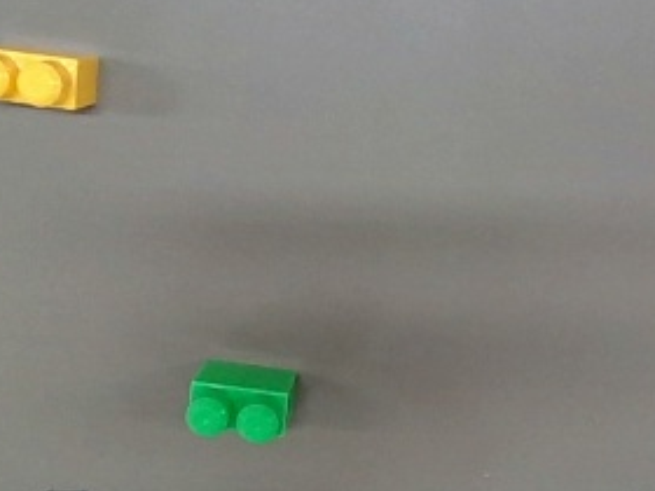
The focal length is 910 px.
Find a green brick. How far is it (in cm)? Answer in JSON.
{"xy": [244, 400], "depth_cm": 58.0}
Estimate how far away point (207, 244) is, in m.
0.600
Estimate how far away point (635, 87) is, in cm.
58.2
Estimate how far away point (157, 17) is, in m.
0.573
